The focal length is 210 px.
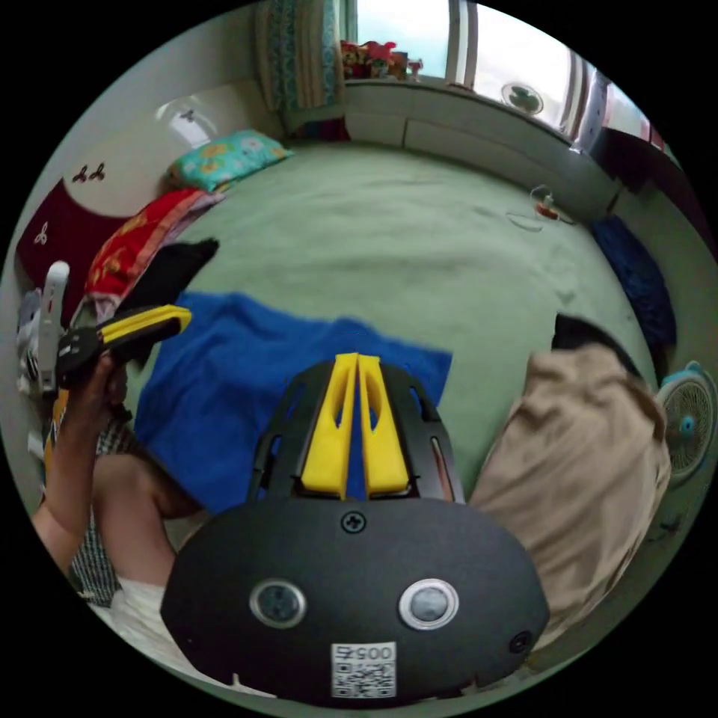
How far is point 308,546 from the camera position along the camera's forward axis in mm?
39

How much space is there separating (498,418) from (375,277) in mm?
318

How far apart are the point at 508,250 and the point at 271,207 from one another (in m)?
0.704

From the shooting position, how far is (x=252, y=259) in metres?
0.398

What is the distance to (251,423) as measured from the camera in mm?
270

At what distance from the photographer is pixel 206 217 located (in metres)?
0.543

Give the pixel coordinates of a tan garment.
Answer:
[583,464]

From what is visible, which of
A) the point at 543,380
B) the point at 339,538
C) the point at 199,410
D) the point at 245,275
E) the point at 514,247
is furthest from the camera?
the point at 514,247

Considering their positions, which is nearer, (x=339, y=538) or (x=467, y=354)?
(x=339, y=538)

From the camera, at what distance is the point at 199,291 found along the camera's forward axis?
14.56 inches

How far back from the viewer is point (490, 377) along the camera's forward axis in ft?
0.942

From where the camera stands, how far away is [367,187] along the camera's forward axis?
55.4 cm

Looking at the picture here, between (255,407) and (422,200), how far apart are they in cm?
72.5

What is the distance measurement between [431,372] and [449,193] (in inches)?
29.34

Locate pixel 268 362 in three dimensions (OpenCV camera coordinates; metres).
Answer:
(-0.144, -0.003, 0.305)

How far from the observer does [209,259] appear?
40.7 centimetres

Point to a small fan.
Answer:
(687, 418)

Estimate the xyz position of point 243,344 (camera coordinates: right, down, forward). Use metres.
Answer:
(-0.196, -0.033, 0.313)

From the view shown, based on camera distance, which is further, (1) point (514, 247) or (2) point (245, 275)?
(1) point (514, 247)
